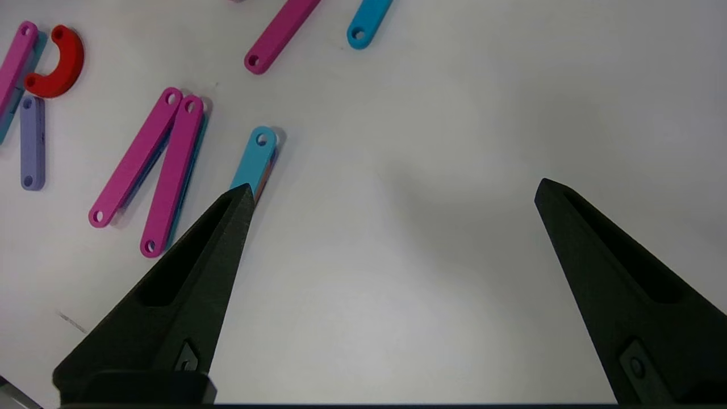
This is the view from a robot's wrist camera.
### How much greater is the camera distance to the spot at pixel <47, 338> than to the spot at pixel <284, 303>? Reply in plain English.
The spot at pixel <47, 338> is 5.0 cm farther back.

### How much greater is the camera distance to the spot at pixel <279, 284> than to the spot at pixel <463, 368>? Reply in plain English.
The spot at pixel <279, 284> is 3.5 cm farther back.

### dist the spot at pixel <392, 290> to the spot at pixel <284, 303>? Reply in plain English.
It comes to 7.8 cm.

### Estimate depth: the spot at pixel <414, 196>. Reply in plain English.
24.9 cm.

